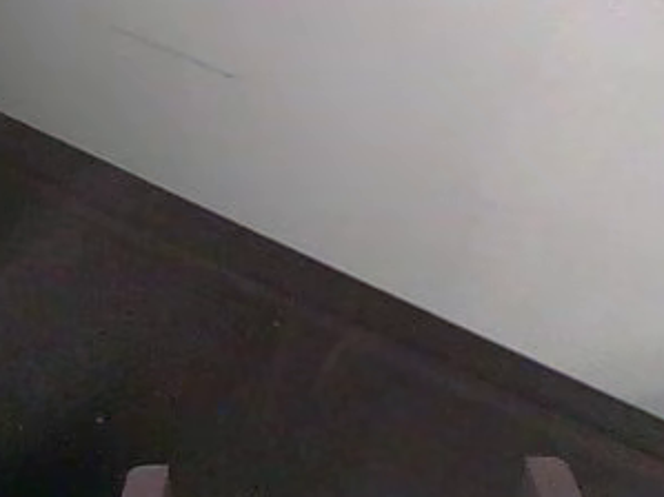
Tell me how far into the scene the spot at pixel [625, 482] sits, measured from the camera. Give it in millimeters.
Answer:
approx. 370 millimeters
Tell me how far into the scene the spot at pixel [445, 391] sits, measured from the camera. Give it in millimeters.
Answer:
approx. 379 millimeters
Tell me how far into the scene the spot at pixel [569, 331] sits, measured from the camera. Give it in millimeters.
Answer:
approx. 753 millimeters
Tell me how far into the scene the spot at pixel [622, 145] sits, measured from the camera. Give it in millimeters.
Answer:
approx. 671 millimeters
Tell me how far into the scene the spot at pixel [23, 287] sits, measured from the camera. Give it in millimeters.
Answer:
approx. 348 millimeters
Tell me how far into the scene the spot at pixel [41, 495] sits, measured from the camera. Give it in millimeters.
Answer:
approx. 279 millimeters
